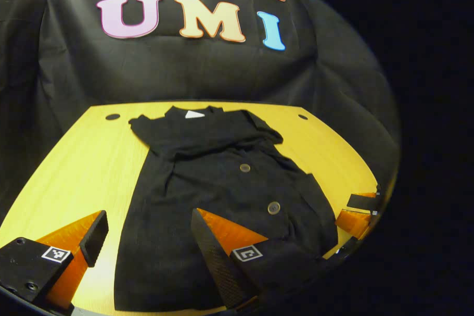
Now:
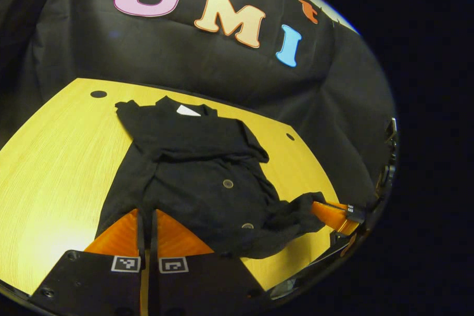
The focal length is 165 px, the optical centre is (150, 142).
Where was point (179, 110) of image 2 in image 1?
[187, 115]
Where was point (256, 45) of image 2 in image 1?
[242, 39]
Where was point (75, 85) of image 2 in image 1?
[90, 113]
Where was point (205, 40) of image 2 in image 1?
[195, 46]
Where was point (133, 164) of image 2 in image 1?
[152, 166]
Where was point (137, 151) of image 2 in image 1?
[154, 156]
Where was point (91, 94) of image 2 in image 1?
[106, 118]
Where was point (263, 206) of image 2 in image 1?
[286, 181]
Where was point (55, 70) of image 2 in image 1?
[68, 102]
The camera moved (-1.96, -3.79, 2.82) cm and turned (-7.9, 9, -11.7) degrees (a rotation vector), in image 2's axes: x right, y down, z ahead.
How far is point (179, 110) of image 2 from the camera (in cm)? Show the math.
Match in image 1: (187, 115)
Lens distortion: too large to triangulate
Estimated depth ≈ 46.3 cm
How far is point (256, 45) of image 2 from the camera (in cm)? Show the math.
Match in image 1: (242, 39)
Lens distortion: too large to triangulate
Estimated depth ≈ 52.0 cm
